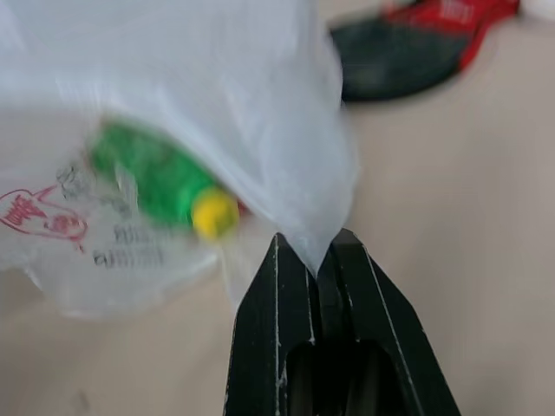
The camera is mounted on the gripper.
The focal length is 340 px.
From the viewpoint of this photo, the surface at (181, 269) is 22.1 cm away.
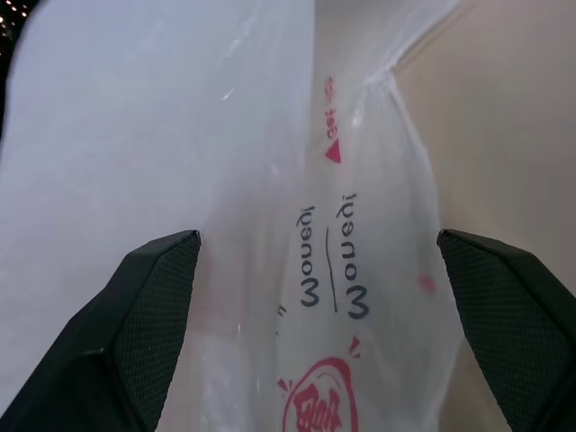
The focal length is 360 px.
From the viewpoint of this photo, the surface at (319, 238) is 14.6 cm away.
